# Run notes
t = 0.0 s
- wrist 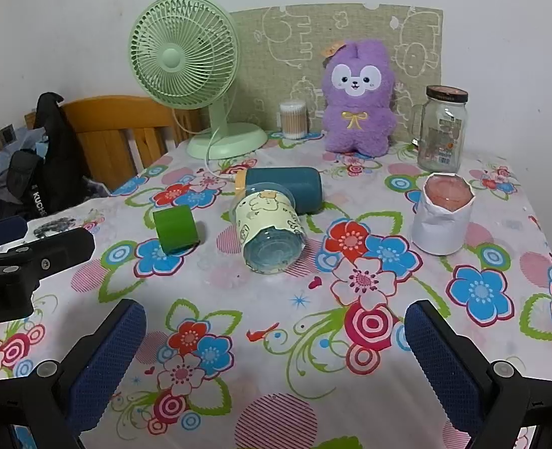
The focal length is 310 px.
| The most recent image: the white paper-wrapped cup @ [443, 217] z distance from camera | 11 in |
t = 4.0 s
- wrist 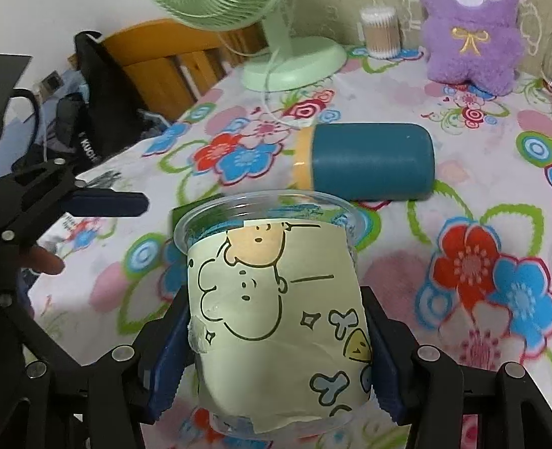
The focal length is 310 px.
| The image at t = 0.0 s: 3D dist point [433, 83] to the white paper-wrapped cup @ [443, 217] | 14 in |
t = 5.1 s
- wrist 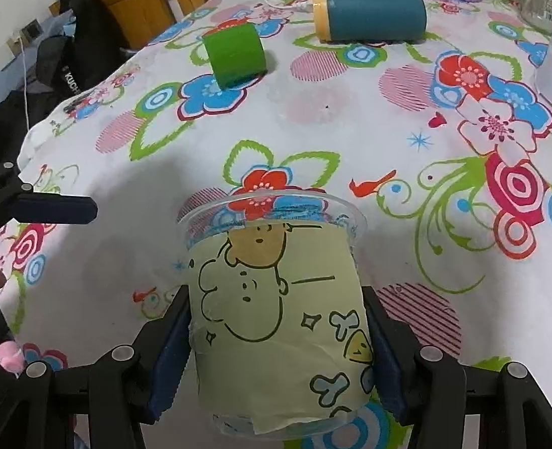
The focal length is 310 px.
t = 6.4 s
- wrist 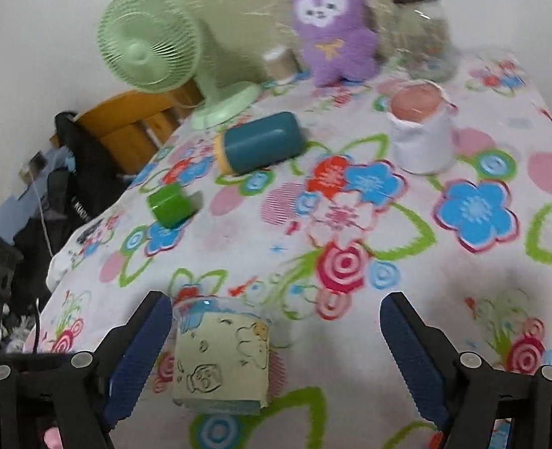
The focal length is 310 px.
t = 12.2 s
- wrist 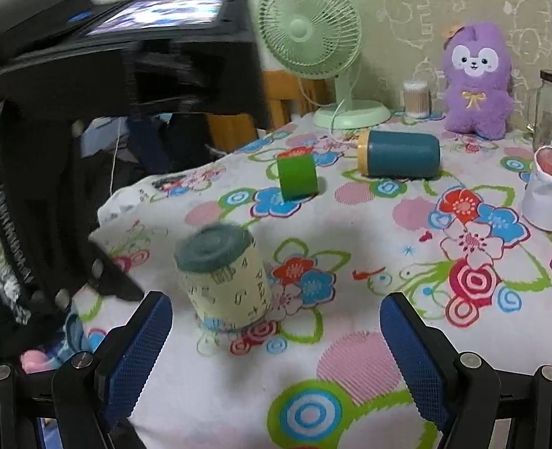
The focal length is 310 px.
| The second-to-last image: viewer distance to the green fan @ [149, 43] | 16 in |
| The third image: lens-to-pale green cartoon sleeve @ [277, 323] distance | 3 in |
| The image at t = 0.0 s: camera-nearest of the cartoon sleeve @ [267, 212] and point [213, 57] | The cartoon sleeve @ [267, 212] |
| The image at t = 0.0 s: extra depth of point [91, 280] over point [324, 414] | 5 in |
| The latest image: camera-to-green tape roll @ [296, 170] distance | 14 in |
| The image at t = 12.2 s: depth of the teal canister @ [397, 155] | 14 in |
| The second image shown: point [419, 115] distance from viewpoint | 12 in |
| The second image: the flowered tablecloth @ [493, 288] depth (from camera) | 7 in |
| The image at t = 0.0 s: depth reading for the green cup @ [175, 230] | 13 in |
